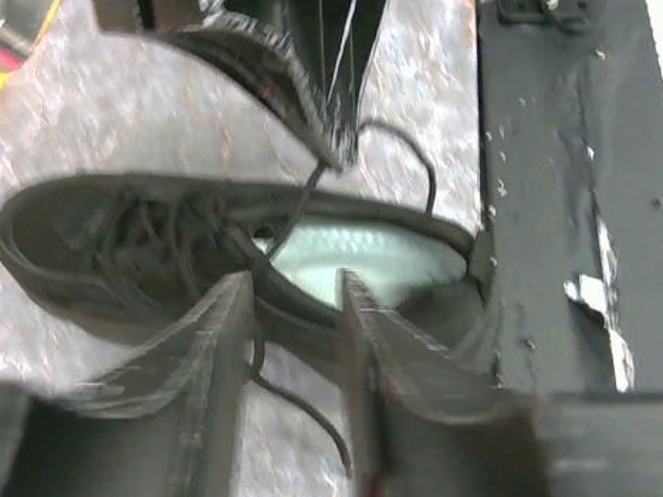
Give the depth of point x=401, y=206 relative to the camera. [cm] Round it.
Around 25 cm
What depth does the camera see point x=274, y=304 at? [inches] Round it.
Around 9 in
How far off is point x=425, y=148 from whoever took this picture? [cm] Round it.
Around 36 cm
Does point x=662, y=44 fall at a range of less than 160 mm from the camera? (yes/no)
No
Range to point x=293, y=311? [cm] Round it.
Around 23 cm
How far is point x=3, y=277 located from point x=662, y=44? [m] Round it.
Around 0.46 m
